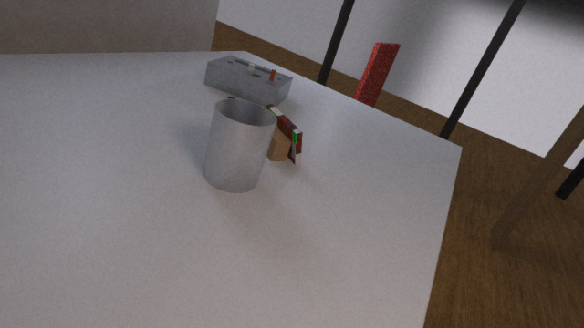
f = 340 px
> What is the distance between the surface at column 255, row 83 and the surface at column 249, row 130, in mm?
441 millimetres
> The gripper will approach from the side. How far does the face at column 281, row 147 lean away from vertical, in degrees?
1 deg
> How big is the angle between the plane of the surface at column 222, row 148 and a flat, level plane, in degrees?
89 deg
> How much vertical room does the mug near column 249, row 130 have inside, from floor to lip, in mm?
116 millimetres
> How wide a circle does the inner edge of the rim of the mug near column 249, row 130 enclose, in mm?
92 millimetres
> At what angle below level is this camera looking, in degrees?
27 deg
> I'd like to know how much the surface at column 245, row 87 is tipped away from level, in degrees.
90 deg
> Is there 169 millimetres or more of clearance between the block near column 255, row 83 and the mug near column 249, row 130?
yes
